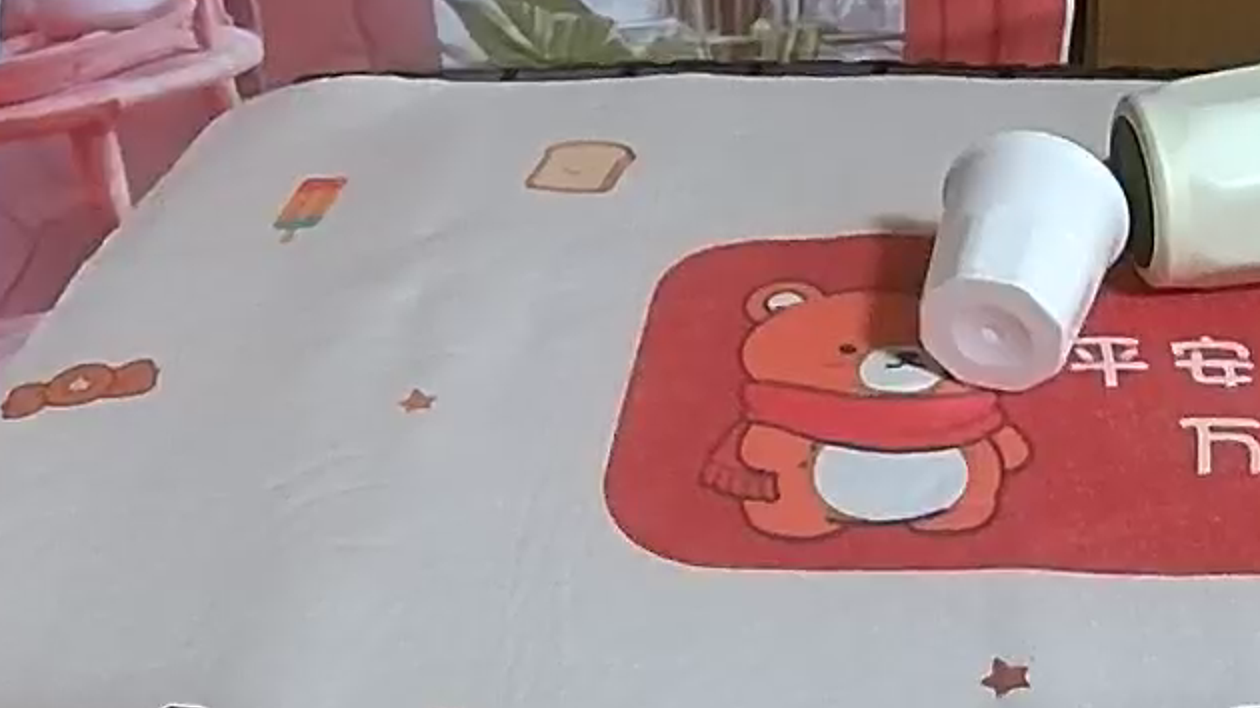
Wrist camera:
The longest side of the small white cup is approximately 8.3 cm.
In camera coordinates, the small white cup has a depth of 44.9 cm.
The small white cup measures 5.3 cm across.
